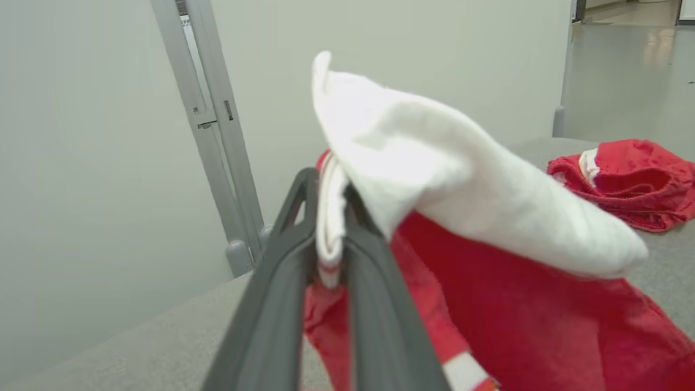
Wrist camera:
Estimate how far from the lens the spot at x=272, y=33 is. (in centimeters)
56.7 cm
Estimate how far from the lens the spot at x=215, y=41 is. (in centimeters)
52.5 cm
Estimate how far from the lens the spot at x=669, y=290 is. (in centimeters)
32.1 cm
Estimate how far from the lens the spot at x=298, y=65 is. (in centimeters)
61.2 cm
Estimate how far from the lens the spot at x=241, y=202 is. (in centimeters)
65.3 cm
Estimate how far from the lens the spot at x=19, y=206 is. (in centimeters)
46.2 cm
